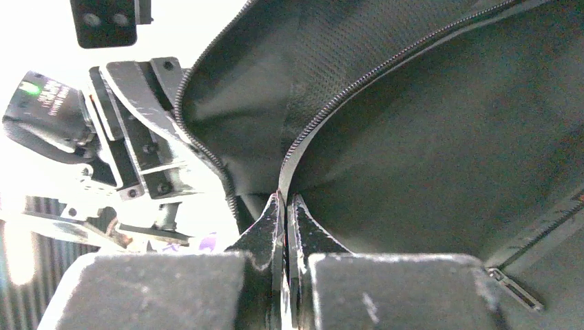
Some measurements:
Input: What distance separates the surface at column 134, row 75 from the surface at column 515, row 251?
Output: As the crow flies, the surface at column 134, row 75 to the surface at column 515, row 251 is 270 millimeters.
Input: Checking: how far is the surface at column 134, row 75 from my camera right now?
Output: The distance between the lens and the surface at column 134, row 75 is 199 millimeters.
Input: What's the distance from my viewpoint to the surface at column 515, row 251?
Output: From where the picture was taken, the surface at column 515, row 251 is about 183 millimeters away.
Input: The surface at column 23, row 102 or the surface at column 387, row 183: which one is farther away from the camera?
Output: In this photo, of the surface at column 23, row 102 and the surface at column 387, row 183, the more distant one is the surface at column 23, row 102.
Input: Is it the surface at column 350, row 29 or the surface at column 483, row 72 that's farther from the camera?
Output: In terms of distance to the camera, between the surface at column 350, row 29 and the surface at column 483, row 72 the larger belongs to the surface at column 483, row 72.
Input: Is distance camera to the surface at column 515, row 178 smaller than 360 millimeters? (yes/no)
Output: yes
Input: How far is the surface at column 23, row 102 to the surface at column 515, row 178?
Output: The Euclidean distance from the surface at column 23, row 102 to the surface at column 515, row 178 measures 352 millimeters.
